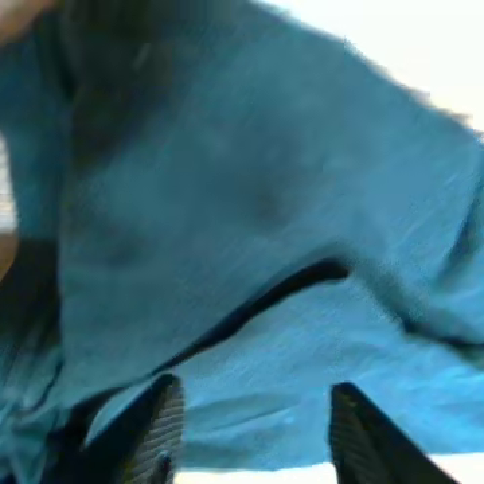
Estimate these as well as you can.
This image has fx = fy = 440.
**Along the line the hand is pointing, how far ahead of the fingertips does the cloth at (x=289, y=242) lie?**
~42 millimeters

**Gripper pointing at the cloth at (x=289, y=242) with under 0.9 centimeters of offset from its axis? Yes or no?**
no

